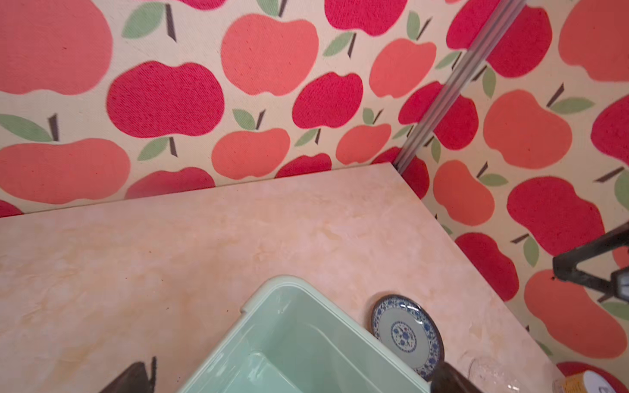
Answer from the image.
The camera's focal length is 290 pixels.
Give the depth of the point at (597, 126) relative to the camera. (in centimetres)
61.6
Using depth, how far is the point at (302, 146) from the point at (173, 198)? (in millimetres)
321
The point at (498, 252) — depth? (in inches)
31.0
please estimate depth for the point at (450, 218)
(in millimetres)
884
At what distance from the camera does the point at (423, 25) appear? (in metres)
0.650
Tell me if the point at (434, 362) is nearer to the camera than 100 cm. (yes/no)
Yes
